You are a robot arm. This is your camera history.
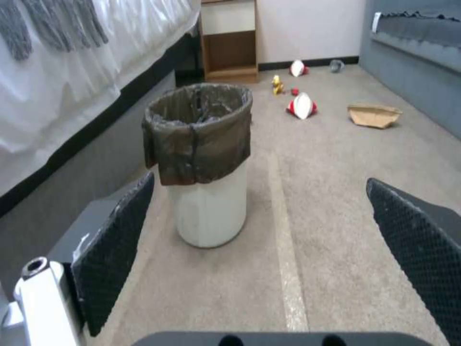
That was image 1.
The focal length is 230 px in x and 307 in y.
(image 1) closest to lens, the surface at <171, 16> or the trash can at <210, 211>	The trash can at <210, 211>.
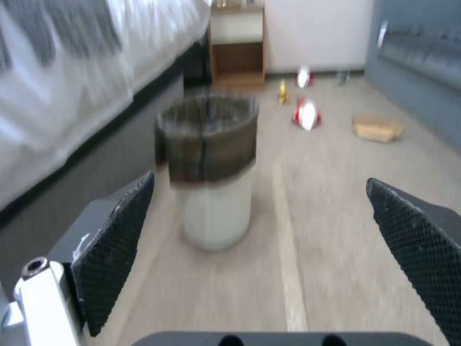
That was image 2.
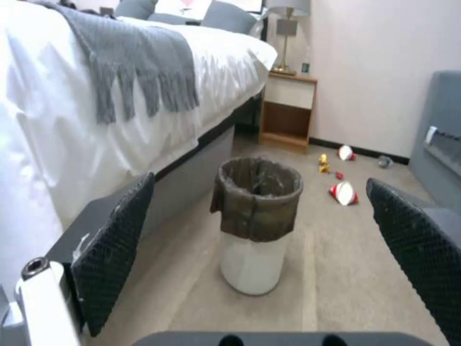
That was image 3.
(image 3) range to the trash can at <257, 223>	59.5 centimetres.
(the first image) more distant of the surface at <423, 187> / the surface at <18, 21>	The surface at <423, 187>.
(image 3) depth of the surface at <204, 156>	110.3 centimetres.
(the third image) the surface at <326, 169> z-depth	157.1 centimetres.
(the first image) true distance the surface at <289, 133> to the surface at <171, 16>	67.9 centimetres.
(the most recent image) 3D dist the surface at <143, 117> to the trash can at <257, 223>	34.2 centimetres.
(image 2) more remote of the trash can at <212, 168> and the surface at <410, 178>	The surface at <410, 178>.
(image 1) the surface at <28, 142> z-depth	41.2 centimetres.
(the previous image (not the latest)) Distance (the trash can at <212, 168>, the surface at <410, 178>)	70.8 centimetres.
